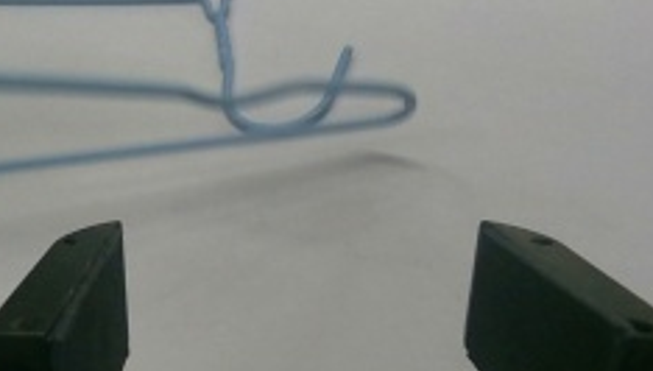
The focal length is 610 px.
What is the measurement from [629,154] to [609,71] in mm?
41

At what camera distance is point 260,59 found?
0.28m

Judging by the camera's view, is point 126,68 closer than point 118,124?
No

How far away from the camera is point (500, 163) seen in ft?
0.77

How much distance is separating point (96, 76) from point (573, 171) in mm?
210

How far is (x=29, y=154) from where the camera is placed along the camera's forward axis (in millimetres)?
259

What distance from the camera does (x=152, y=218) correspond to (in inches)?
9.19

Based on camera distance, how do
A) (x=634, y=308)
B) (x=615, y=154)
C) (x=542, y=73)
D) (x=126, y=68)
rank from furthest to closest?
(x=126, y=68), (x=542, y=73), (x=615, y=154), (x=634, y=308)

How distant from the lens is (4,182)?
25.1 cm

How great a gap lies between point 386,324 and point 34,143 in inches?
6.94

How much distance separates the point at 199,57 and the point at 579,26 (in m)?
0.16

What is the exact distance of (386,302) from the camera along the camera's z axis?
206 mm

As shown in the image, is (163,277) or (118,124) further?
(118,124)

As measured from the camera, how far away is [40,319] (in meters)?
0.07

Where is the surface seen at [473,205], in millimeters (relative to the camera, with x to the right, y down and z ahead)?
(51, 7, 226)

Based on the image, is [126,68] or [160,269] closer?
[160,269]

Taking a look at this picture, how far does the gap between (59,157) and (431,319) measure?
0.17m

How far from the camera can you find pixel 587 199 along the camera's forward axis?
0.22 metres

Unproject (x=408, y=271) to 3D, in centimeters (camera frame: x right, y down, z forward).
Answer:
(2.7, 3.0, 21.2)

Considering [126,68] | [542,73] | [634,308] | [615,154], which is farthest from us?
[126,68]

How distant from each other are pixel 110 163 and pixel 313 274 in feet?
0.34

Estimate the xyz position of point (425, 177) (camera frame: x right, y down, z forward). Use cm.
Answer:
(3.6, -0.3, 23.5)

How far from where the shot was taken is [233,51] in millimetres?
284
